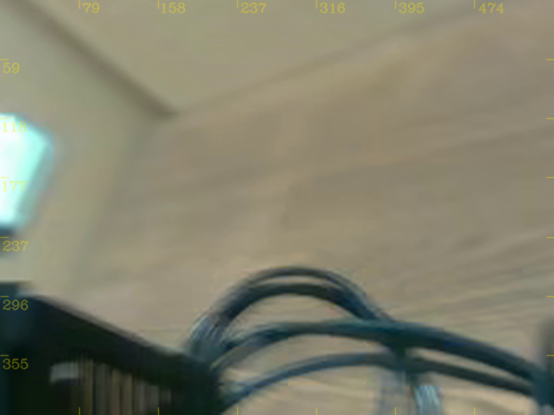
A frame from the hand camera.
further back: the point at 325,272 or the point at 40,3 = point at 40,3
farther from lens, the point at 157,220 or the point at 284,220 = point at 157,220
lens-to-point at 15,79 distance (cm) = 110.1
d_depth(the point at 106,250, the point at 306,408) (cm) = 45.3
